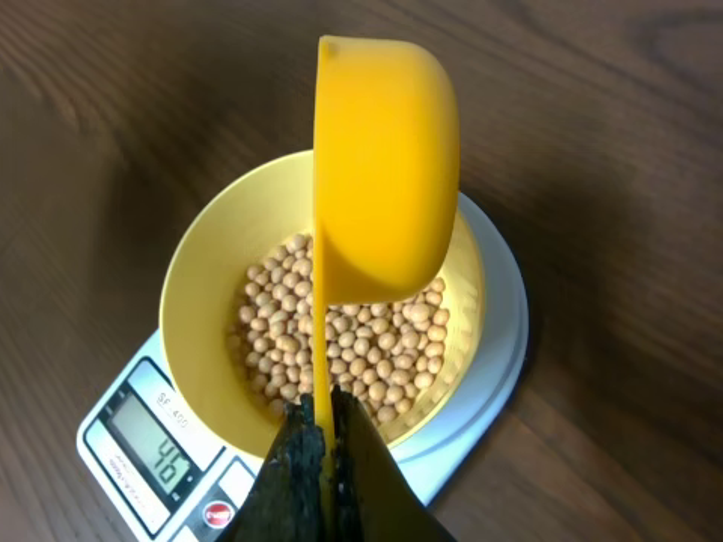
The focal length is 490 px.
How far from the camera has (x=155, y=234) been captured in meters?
0.30

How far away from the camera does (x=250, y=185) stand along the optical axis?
0.20 metres

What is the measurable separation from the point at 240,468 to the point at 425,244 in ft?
0.51

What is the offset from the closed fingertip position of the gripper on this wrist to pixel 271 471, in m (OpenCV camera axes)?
(-0.004, -0.004, -0.022)

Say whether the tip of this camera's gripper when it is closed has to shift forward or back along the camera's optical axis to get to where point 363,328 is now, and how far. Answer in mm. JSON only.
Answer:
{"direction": "forward", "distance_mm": 103}

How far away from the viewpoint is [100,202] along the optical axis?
32.1cm

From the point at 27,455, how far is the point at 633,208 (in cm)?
34.9

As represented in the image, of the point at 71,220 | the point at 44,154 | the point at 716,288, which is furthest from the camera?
the point at 44,154

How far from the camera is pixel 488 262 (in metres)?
0.21

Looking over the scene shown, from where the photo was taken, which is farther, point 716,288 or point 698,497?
point 716,288

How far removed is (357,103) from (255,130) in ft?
0.76

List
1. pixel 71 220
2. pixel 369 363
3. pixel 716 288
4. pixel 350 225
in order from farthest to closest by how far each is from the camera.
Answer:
pixel 71 220 > pixel 716 288 > pixel 369 363 > pixel 350 225

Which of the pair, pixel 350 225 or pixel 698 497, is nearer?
pixel 350 225

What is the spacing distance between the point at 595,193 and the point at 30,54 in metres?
0.47

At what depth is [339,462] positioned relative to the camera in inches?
2.90

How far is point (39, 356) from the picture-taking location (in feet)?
0.92

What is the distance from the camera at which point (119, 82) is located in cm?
36.9

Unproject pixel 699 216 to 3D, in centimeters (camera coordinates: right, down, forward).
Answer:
(16.0, -2.6, 24.8)

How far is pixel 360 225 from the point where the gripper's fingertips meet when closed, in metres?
0.05

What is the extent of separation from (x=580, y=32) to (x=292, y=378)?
268 mm

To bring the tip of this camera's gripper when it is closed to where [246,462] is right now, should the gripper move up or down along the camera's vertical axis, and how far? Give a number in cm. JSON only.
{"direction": "down", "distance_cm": 5.1}

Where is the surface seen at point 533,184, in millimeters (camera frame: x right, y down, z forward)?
(91, -46, 270)

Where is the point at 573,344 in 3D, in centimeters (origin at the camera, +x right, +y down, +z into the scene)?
(9.6, 3.3, 23.4)

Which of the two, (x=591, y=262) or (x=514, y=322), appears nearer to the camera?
(x=514, y=322)

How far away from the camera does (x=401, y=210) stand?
0.353 feet

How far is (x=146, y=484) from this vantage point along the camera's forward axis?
0.22 meters
